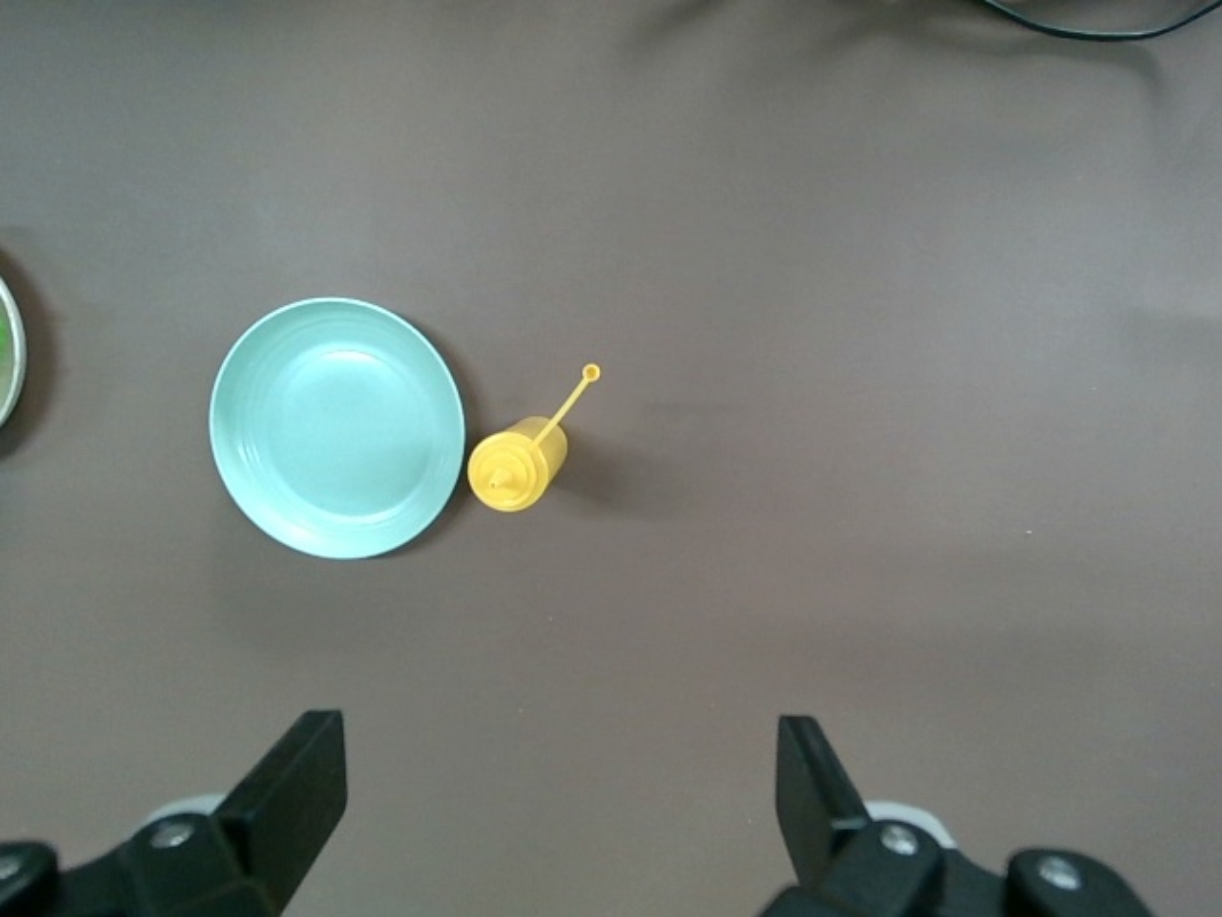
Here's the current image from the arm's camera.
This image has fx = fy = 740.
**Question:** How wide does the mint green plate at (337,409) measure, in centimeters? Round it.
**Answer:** 19 cm.

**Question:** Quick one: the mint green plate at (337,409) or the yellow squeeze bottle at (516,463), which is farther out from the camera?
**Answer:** The mint green plate.

